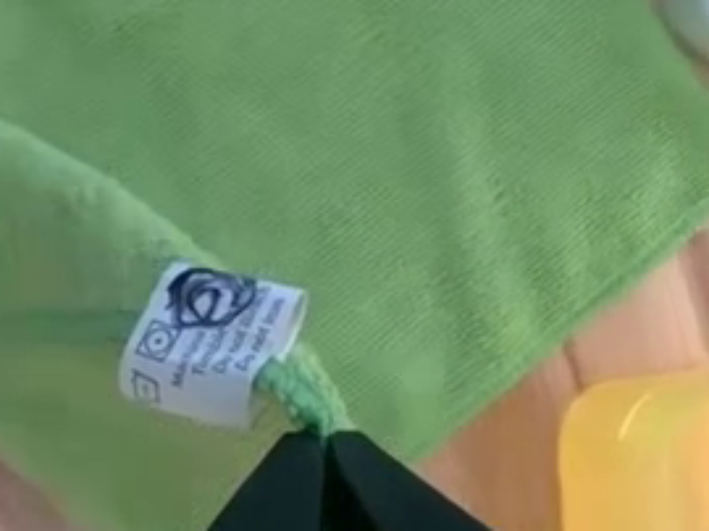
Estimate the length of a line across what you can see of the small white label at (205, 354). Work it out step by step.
True size ≈ 2.3 cm
Endpoints: (189, 416), (228, 274)
Apparent size = √((228 - 189)² + (416 - 274)²) = 147 px
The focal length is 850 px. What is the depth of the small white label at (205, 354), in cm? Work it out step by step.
Depth = focal length × true size / apparent size = 850 × 2.3 / 147 = 13.3 cm
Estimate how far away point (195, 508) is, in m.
0.231
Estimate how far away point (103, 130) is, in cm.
22.4
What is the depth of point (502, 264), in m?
0.247
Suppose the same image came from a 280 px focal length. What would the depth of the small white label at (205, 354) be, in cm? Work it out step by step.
Depth = focal length × true size / apparent size = 280 × 2.3 / 147 = 4.4 cm
